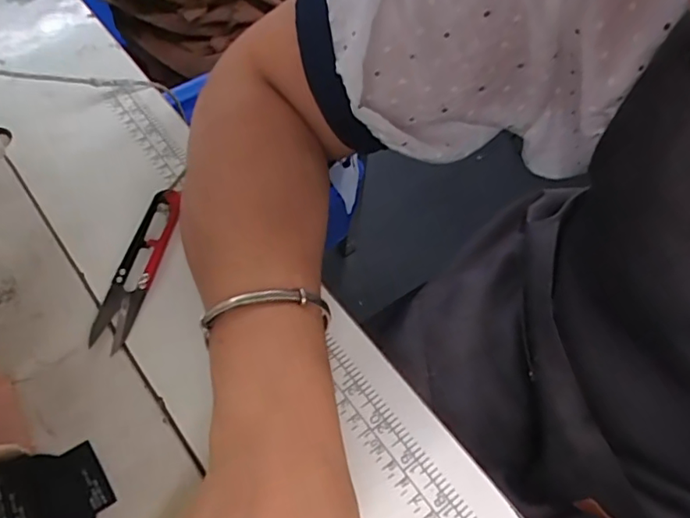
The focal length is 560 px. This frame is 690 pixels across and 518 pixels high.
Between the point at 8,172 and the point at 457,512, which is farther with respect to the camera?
the point at 8,172

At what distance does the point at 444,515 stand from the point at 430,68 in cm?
22.4

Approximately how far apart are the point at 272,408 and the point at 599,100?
0.694 feet

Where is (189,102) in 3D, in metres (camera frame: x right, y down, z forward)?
(-0.143, -0.143, 0.517)

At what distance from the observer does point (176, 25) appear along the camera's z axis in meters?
0.586

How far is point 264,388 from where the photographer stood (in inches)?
9.63

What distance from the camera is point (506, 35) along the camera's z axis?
26.5 cm

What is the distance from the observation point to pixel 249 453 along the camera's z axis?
0.755 ft

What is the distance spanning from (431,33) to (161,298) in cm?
20.7

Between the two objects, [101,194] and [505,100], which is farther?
[101,194]

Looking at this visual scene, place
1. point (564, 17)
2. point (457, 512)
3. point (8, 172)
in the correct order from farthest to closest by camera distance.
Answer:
point (8, 172) → point (457, 512) → point (564, 17)

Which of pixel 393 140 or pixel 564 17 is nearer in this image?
pixel 564 17

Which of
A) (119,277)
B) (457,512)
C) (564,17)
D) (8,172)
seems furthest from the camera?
(8,172)

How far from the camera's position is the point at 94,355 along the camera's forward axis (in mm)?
312

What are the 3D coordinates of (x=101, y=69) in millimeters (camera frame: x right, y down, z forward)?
(-207, -161, 478)

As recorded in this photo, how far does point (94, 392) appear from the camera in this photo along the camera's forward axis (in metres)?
0.301

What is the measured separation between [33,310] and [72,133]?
138 mm

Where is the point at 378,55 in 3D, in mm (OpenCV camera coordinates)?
(17, -104, 289)

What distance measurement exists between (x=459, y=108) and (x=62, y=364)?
0.256 meters

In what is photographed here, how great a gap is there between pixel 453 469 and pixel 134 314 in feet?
0.638

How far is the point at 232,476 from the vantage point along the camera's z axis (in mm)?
227

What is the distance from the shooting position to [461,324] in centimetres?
50.9

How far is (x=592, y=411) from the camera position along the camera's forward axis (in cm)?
42.1
